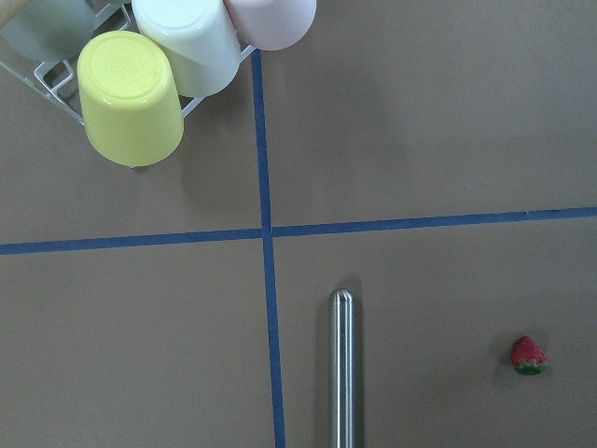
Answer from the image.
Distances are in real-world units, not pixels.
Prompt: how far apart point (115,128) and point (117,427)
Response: ~28.4 centimeters

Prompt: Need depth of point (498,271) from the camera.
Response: ~43.7 centimeters

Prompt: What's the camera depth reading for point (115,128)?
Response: ~29.5 centimeters

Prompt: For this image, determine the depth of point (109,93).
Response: ~27.3 centimeters

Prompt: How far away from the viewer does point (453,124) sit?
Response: ~44.6 centimeters

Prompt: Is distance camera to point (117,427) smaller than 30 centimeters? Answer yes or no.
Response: No

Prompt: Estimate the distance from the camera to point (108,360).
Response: ~41.2 centimeters

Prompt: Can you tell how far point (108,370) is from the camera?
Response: ~41.2 centimeters

